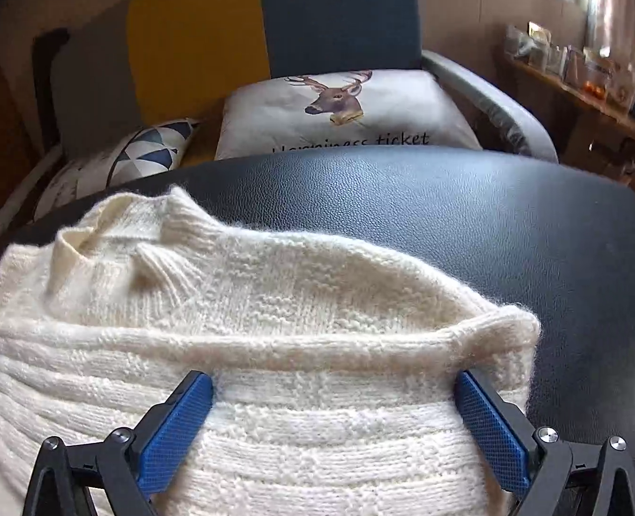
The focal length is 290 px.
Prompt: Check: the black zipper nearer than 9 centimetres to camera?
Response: can't see any black zipper

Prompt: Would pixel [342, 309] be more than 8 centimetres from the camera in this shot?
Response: yes

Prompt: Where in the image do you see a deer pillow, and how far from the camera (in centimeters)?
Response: [343, 111], 48.9 centimetres

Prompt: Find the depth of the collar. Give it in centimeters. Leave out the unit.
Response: 18.3

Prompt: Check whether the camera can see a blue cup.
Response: no

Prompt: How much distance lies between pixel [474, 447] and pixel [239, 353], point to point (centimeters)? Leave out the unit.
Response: 10.1

